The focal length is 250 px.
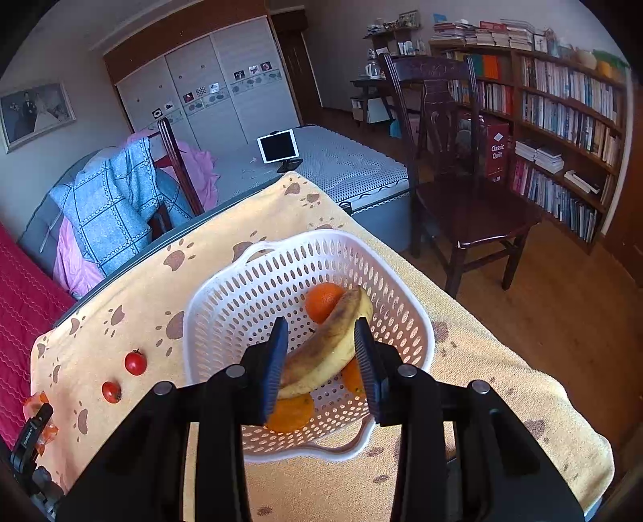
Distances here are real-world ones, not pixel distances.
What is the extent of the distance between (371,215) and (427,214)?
0.326 m

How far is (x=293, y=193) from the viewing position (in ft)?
1.316

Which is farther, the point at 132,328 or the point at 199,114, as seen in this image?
the point at 199,114

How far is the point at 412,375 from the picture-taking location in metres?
0.074

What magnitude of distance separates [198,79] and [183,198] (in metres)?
3.041

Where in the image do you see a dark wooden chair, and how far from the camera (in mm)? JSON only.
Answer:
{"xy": [461, 200], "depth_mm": 780}

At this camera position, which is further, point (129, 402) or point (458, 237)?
point (458, 237)

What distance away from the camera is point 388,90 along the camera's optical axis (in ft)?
8.274

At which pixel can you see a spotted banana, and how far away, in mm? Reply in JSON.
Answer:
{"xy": [325, 349], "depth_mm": 154}

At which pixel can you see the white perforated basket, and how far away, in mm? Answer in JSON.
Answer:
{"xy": [225, 289], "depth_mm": 218}

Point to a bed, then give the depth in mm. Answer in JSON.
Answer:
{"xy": [342, 164], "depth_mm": 1258}

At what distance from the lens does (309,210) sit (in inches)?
14.12

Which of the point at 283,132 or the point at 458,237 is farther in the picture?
the point at 283,132

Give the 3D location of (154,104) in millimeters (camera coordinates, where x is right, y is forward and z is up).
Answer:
(-2300, 2353, 2234)

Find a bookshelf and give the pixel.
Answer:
[563, 120]

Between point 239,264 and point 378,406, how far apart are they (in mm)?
179

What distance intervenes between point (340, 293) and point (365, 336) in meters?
0.109

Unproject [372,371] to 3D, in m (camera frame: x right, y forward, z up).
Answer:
(0.019, 0.080, -0.038)

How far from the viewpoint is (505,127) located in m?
1.112

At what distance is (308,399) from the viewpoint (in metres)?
0.157

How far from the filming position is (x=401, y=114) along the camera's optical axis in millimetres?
727

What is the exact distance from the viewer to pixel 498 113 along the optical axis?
1.148 meters
